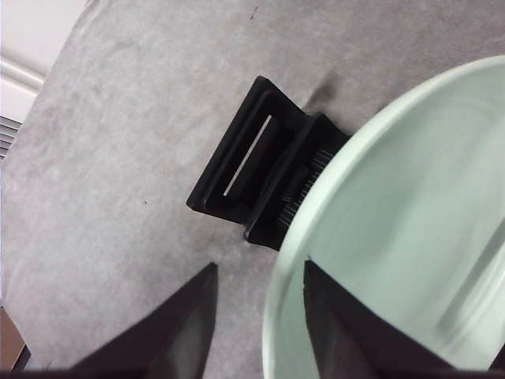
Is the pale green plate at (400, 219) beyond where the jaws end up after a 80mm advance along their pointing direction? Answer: No
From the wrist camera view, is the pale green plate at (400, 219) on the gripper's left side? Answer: No
